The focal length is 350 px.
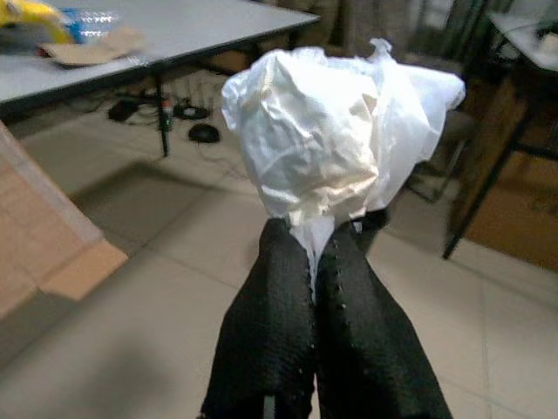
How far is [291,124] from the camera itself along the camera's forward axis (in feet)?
0.276

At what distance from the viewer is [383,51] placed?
0.098 meters

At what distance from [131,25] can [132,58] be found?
0.204 meters

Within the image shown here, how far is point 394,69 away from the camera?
94 mm

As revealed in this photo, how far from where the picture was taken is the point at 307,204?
8.7cm

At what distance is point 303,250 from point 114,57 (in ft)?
1.815

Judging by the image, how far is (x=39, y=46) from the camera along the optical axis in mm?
486

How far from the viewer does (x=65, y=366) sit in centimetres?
82.7

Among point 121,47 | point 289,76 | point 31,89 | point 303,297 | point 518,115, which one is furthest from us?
point 518,115

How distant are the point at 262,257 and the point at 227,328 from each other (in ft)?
0.059

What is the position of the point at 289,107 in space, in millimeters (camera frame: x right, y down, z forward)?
(2, -24, 85)

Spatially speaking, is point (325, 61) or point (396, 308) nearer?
point (396, 308)

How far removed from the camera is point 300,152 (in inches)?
3.32

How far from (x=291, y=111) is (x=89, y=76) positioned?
0.475 metres

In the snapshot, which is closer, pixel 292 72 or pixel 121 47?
pixel 292 72

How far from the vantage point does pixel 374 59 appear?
0.097 meters

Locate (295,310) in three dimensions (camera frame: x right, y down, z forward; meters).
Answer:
(0.003, 0.018, 0.061)

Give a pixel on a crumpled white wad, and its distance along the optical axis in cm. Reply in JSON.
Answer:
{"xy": [336, 140], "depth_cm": 8.3}
